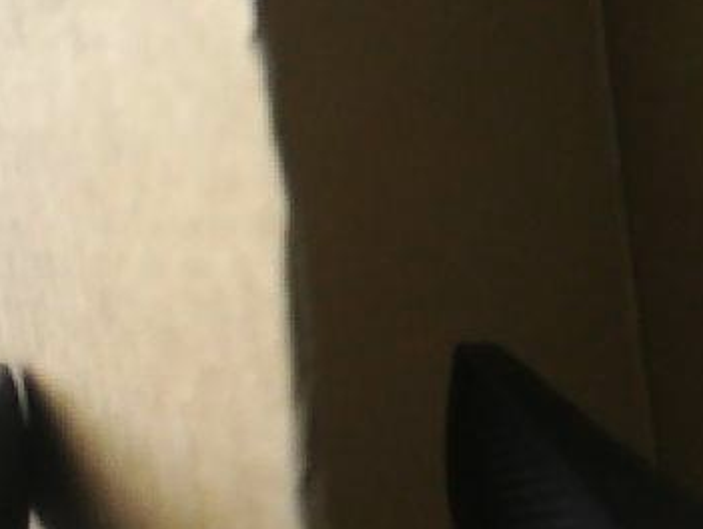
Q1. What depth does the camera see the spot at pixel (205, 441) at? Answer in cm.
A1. 9.9 cm

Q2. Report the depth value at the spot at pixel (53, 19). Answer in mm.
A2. 102 mm

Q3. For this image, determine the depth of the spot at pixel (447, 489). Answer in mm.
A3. 120 mm

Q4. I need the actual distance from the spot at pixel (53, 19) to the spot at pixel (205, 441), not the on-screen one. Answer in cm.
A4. 4.7 cm

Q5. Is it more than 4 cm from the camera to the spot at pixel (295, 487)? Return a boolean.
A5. True

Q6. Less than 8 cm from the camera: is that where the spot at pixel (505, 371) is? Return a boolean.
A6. False

